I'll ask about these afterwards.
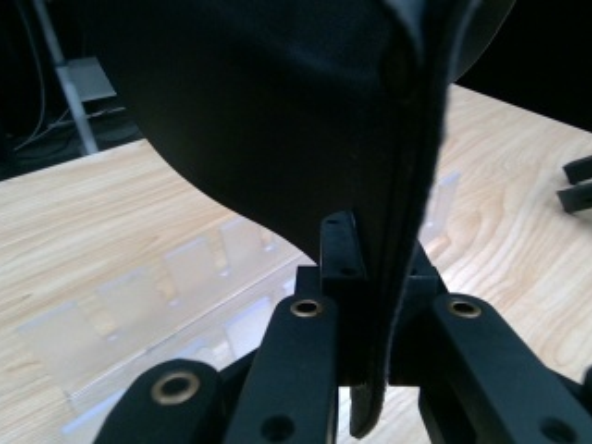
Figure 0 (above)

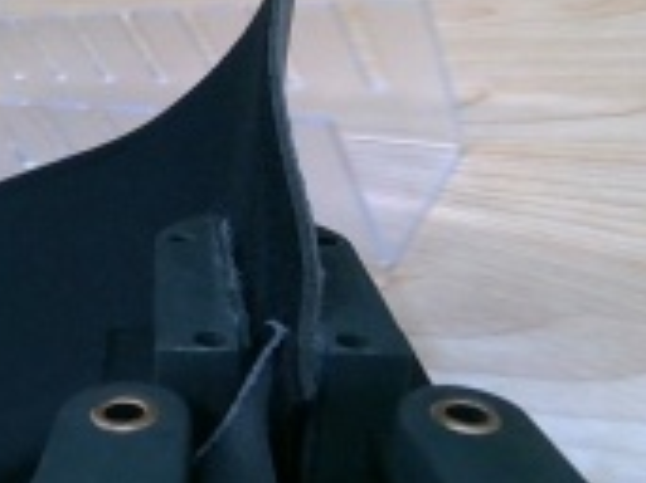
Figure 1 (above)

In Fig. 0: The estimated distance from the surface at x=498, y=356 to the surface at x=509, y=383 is 6 millimetres.
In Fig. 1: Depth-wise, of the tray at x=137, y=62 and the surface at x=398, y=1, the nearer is the surface at x=398, y=1.
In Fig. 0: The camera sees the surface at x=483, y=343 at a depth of 63 millimetres.
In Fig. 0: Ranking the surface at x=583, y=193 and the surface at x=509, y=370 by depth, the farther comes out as the surface at x=583, y=193.
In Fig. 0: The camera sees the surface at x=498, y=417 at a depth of 49 millimetres.
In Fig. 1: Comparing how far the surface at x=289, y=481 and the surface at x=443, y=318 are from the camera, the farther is the surface at x=443, y=318.
